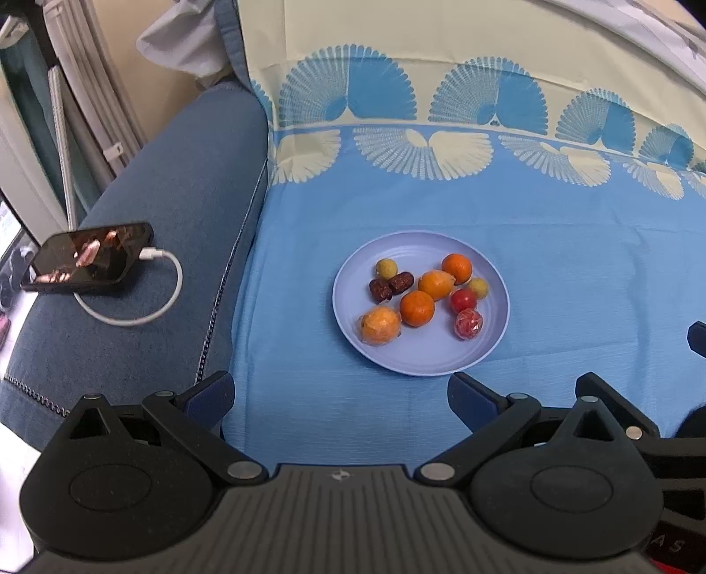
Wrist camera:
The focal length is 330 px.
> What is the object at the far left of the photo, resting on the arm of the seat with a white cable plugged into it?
A smartphone
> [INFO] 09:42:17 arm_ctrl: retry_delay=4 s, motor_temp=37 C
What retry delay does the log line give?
4 s
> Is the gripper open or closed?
Open
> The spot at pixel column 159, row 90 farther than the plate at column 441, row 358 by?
367 mm
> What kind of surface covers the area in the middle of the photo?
It is covered by a blue cloth with a cream and blue fan-like pattern along its far edge.
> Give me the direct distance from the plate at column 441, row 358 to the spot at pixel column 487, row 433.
264 mm
